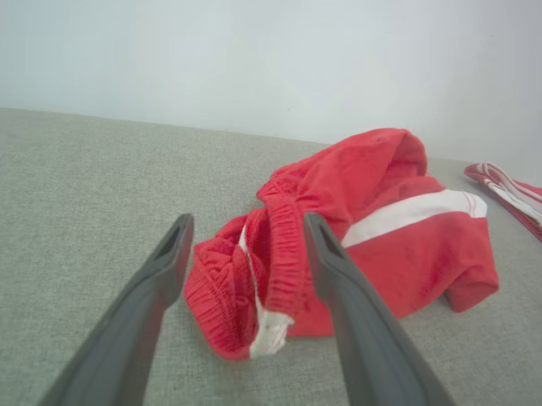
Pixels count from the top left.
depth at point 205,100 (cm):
48.6
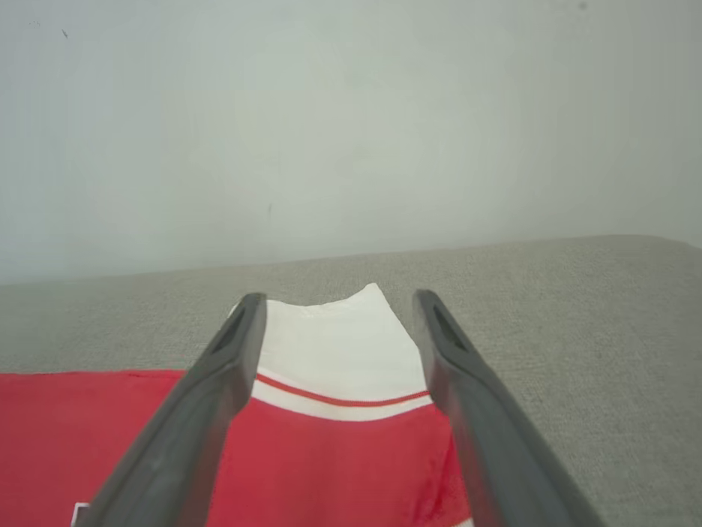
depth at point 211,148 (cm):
47.5
